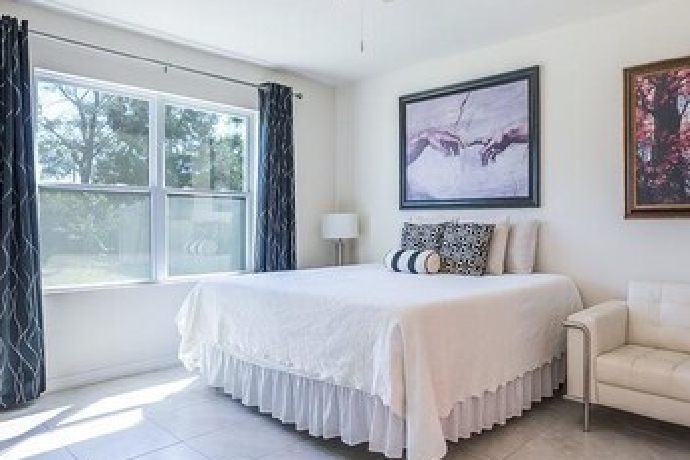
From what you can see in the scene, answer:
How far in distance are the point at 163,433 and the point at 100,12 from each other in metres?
2.74

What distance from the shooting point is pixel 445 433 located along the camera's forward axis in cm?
246

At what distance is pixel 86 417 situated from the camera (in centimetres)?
309

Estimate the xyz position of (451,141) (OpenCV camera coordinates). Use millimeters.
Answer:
(915, -748, 4209)

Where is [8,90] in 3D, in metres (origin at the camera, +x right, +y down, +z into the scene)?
(-2.04, -0.86, 3.23)

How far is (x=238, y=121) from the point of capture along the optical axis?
4.62 m

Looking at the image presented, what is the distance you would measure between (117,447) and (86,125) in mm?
2236

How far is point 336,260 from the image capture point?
5.20m

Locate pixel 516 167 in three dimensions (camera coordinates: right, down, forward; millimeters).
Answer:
(1335, -483, 3800)

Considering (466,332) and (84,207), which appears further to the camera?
(84,207)

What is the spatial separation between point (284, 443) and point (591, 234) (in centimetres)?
242

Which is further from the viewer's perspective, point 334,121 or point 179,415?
point 334,121

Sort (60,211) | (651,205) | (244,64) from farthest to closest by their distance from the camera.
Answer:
1. (244,64)
2. (60,211)
3. (651,205)

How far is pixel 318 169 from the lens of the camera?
5.12 meters

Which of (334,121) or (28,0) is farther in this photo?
(334,121)

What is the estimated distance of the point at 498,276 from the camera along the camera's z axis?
341cm

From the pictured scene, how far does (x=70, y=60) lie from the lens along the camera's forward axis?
3614 mm

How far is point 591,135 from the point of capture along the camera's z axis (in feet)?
11.1

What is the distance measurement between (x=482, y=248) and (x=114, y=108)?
2.92 meters

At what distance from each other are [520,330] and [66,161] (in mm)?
3206

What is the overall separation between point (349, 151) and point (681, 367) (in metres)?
3.55

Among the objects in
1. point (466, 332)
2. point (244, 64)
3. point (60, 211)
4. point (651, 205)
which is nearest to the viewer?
point (466, 332)

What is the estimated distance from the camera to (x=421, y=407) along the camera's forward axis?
214 centimetres
